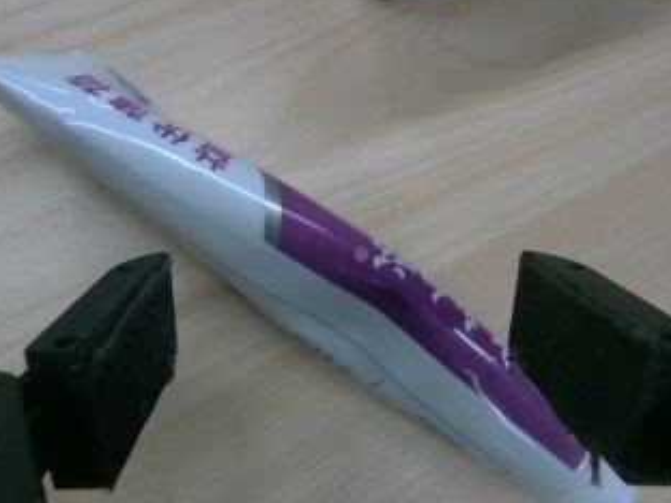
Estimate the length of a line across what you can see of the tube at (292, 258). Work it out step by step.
Real size ~ 3.1 cm
Edge pixels: (258, 308), (327, 209)
Size in pixels = sqrt((327 - 258)**2 + (308 - 209)**2) = 121 px
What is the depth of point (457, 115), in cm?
15.6
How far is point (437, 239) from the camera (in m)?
0.149
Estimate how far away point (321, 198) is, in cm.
14.2
